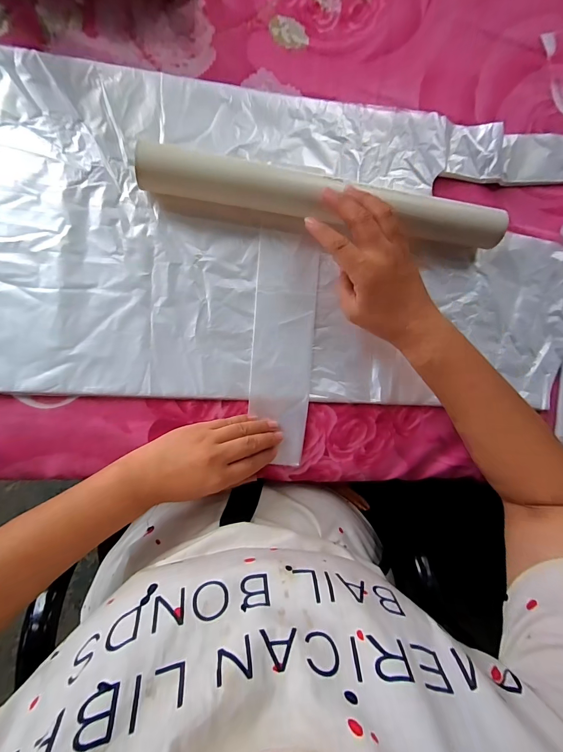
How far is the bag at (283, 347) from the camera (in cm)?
35.3
